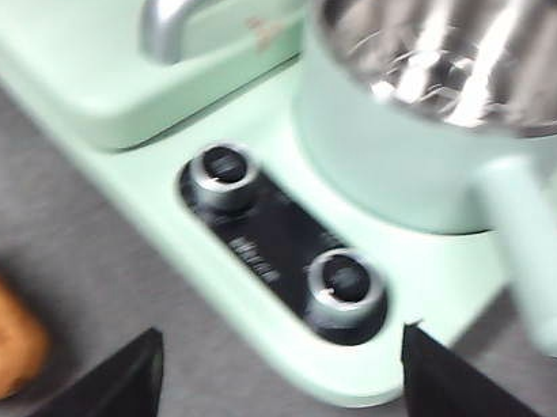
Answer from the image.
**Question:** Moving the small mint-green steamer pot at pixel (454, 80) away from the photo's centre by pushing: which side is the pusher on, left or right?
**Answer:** left

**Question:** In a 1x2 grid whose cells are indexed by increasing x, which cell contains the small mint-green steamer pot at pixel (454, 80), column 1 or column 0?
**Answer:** column 1

